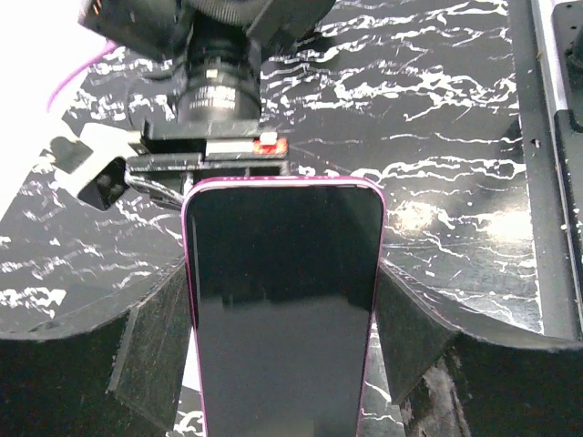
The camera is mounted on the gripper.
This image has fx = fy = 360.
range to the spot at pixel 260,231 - 123 mm
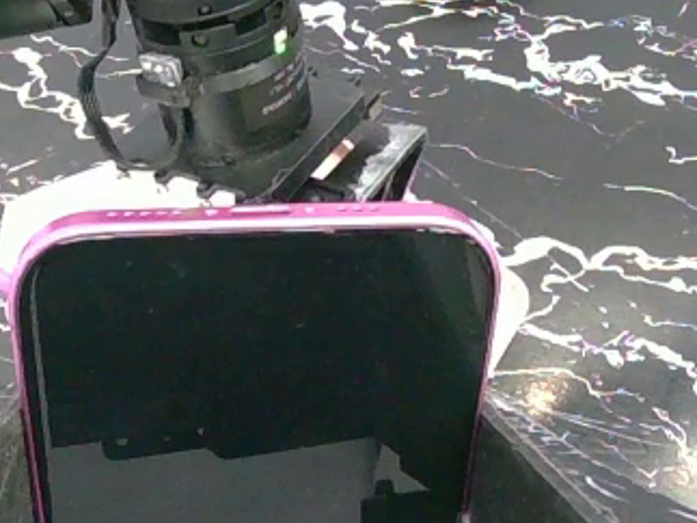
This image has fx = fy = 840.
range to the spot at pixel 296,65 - 297 mm
